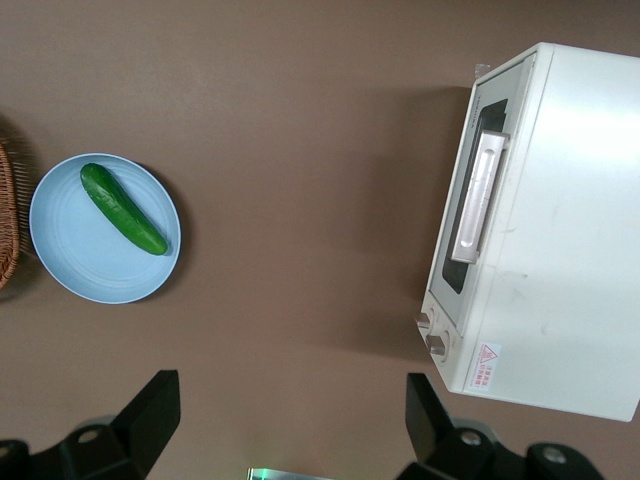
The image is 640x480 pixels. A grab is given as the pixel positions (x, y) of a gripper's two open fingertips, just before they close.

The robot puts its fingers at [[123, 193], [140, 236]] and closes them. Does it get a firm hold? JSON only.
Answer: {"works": false, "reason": "too_narrow"}

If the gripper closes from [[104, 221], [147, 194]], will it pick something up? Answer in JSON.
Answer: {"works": true}

